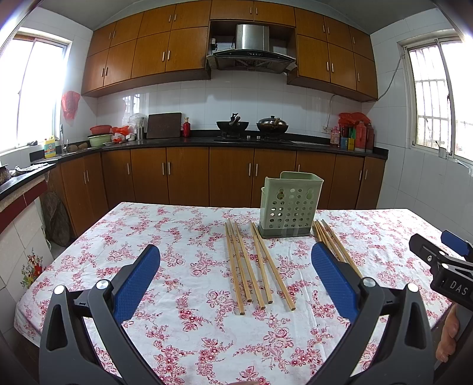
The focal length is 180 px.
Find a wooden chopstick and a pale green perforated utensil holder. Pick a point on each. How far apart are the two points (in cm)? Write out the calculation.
Wooden chopstick: pixel (289, 301), depth ≈ 23.1 cm
Pale green perforated utensil holder: pixel (289, 198), depth ≈ 38.1 cm
Difference across the image ≈ 15.4 cm
Depth difference = 38.1 - 23.1 = 15.0 cm
Straight-line distance = √(difference across the image² + depth difference²) = √(15.4² + 15.0²) = 21.5 cm
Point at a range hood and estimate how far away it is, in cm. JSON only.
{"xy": [252, 54], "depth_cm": 133.3}
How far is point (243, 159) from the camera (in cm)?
153.1
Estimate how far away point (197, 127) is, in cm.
196.7
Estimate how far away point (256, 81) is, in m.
1.82
